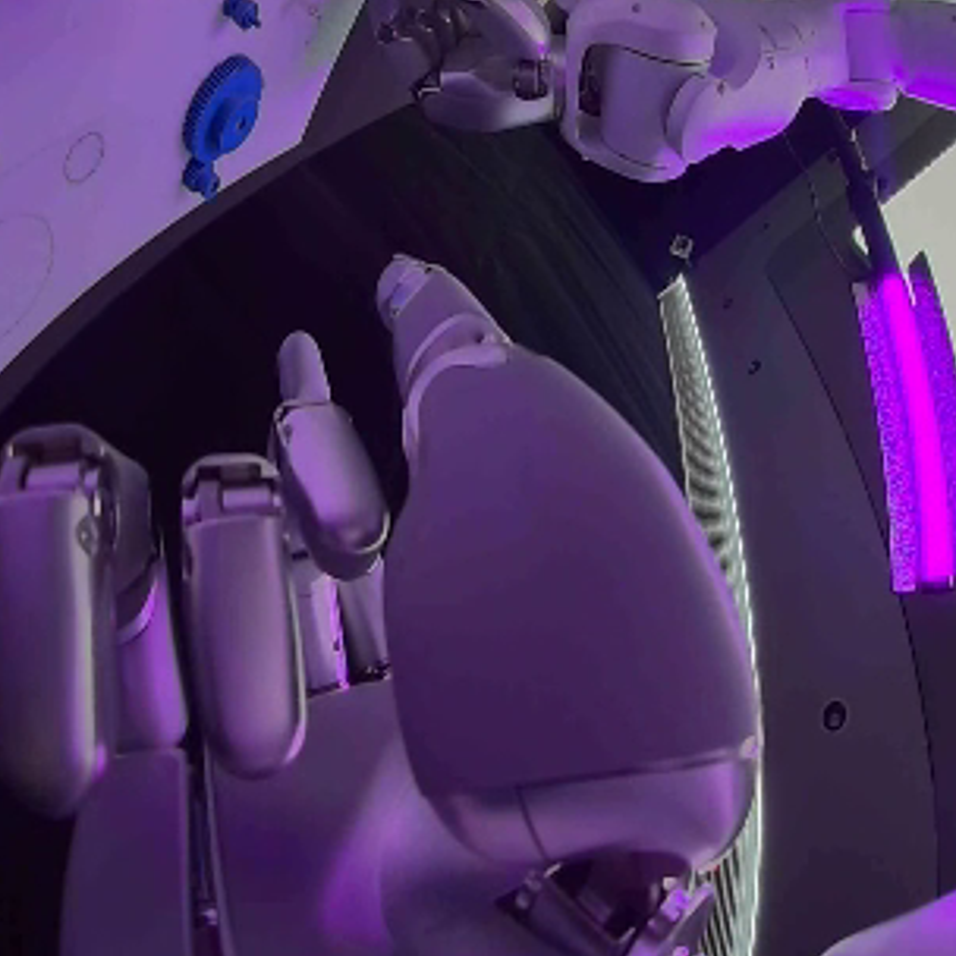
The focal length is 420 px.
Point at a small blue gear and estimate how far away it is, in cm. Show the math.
Position in the image: (224, 114)
Edge pixels: (187, 185), (249, 61)
Apparent span = sqrt((249 - 187)^2 + (185 - 61)^2) = 139 px
Physical span ≈ 7.8 cm
Distance = focal length * physical span / apparent span = 420 * 7.8 / 139 = 23.6 cm
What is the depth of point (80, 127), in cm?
13.5
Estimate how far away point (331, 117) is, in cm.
42.9
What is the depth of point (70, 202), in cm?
15.9
